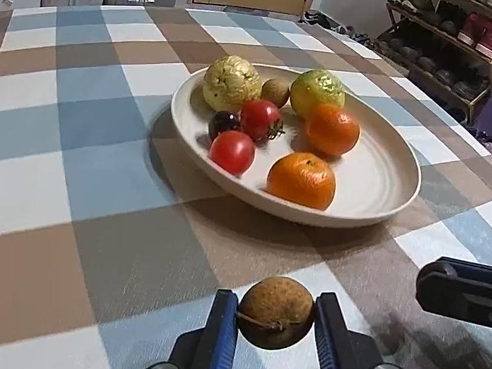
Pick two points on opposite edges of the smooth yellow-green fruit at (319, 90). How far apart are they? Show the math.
Real size ≈ 5.6 cm
Opposite edges: (289, 99), (343, 84)
Apparent size = √((343 − 289)² + (99 − 84)²) = 56 px
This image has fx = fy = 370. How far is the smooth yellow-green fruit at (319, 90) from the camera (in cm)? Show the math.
Depth = focal length × real size ÷ apparent size = 370 × 5.6 ÷ 56 = 37.0 cm
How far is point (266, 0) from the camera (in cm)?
281.3
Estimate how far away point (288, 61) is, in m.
0.513
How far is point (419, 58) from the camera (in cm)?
185.1
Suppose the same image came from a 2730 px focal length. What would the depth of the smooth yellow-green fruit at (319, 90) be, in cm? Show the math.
Depth = focal length × real size ÷ apparent size = 2730 × 5.6 ÷ 56 = 273.0 cm
